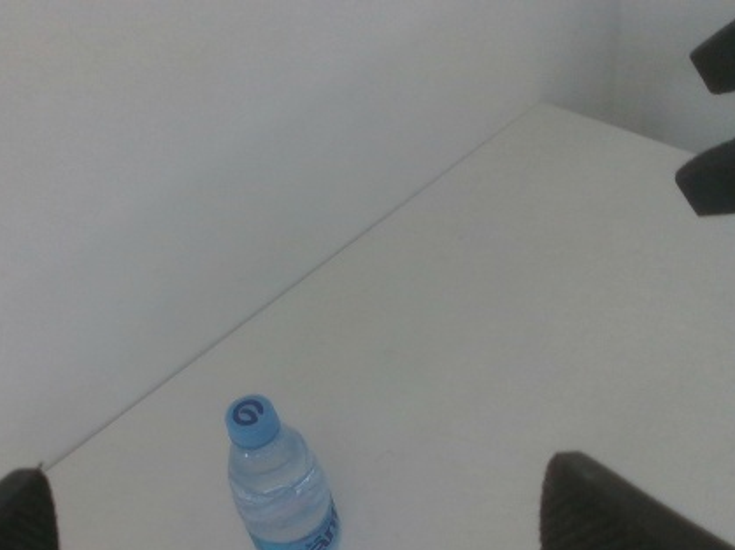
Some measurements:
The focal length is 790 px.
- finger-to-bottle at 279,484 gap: 38.7 centimeters
